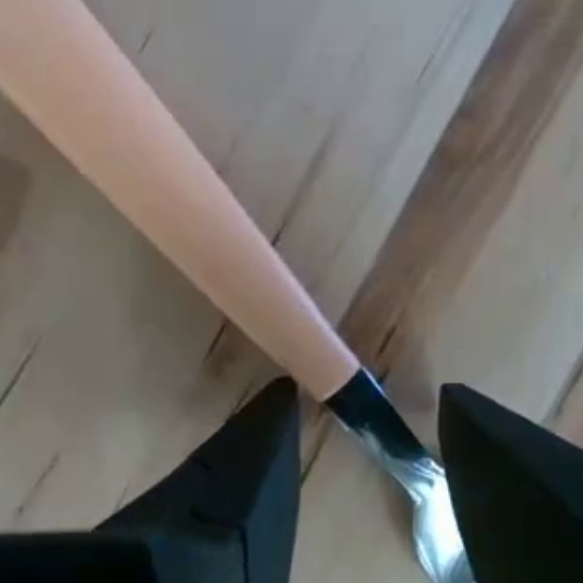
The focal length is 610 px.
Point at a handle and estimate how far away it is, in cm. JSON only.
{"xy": [10, 12], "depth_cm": 8.2}
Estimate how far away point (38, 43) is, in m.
0.083
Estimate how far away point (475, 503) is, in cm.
8.6
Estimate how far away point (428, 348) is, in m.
0.107
